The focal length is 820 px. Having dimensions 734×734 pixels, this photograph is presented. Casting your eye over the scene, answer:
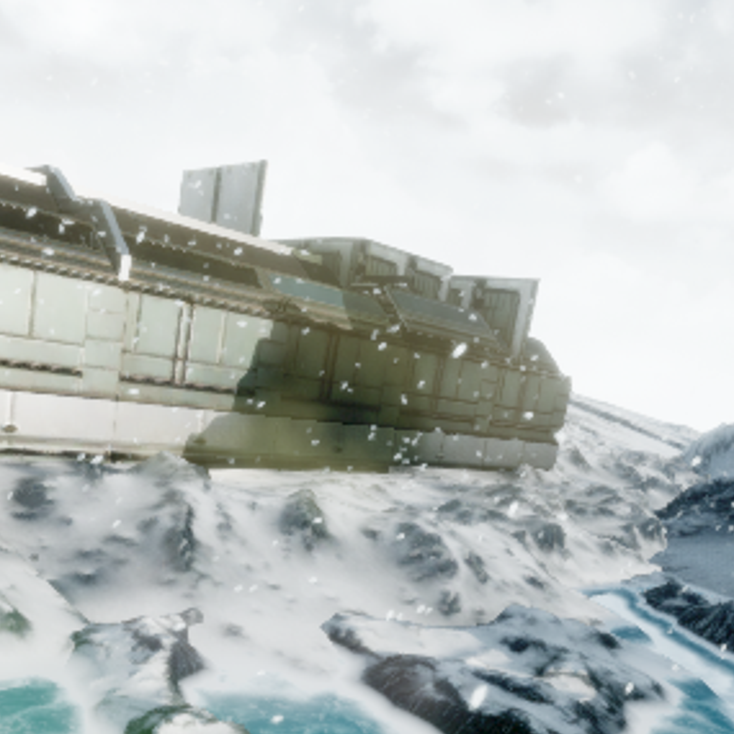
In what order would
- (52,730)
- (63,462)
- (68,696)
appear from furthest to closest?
(63,462), (68,696), (52,730)

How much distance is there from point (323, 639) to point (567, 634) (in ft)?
11.0

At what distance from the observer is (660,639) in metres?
12.2

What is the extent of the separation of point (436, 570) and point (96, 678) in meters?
5.59

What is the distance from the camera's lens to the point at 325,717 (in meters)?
6.99

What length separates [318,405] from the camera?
16687mm

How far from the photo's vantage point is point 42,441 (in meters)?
12.2

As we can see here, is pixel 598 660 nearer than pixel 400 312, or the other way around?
pixel 598 660

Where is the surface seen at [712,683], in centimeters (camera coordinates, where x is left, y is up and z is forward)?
(-440, -411, 1059)

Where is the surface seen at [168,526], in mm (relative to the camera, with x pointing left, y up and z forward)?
(2380, -1910, 9477)

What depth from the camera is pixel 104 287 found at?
1292 cm

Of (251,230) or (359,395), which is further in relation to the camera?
(251,230)

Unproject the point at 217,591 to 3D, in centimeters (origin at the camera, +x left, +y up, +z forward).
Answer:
(167, -250, 880)

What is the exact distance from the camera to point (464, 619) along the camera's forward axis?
10207mm

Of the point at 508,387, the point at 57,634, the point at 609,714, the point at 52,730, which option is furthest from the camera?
the point at 508,387

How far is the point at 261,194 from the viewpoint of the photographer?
2253 cm

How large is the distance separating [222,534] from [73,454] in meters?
3.97

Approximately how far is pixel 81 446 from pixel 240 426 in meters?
3.32

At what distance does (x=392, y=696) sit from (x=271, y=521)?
416cm

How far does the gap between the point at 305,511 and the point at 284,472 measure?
4942mm

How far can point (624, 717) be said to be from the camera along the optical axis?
7795 mm

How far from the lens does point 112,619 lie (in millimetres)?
7796

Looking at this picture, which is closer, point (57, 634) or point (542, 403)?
point (57, 634)
